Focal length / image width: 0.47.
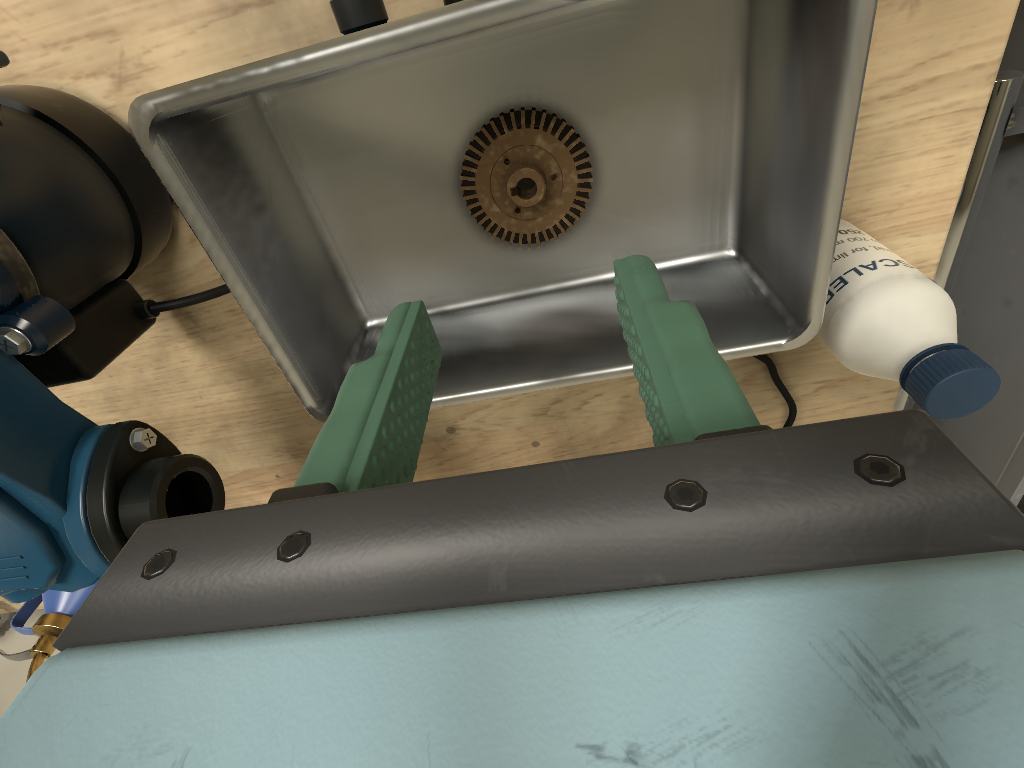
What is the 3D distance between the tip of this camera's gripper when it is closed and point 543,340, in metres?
0.107

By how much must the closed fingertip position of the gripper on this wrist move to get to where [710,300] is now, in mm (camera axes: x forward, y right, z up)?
(100, 96, 19)

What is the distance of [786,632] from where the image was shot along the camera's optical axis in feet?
0.145

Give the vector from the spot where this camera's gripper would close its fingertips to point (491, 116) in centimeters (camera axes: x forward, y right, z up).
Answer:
(8.9, -1.3, 10.6)

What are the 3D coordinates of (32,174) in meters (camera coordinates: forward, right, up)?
(0.254, -0.243, 0.106)

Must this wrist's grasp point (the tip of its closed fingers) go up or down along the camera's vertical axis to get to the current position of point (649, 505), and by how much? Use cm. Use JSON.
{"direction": "down", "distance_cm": 3.7}

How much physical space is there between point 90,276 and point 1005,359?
0.639 m

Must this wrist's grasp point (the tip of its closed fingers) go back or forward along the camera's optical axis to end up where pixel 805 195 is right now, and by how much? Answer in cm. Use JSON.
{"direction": "forward", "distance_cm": 4.1}

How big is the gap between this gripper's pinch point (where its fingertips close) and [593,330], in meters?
0.110

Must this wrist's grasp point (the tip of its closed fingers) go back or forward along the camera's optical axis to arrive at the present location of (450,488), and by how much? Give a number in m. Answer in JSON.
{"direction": "back", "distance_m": 0.083}

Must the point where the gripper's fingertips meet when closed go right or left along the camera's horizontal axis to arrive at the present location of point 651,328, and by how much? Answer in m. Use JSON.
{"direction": "right", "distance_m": 0.027}

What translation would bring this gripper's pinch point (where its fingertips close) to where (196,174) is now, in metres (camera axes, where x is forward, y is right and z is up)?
(0.038, -0.122, 0.057)

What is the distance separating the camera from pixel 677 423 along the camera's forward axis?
3.38 inches

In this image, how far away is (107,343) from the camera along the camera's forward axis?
0.302 metres

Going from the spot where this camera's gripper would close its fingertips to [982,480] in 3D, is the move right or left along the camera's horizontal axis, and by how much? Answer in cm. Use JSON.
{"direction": "right", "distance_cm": 4.5}

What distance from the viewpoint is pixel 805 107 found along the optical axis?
0.595 ft

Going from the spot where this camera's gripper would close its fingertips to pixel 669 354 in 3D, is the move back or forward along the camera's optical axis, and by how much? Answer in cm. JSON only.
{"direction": "back", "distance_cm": 5.1}

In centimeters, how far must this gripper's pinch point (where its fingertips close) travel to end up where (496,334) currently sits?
12.2

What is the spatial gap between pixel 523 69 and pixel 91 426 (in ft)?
0.920

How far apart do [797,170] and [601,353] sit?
0.347 feet
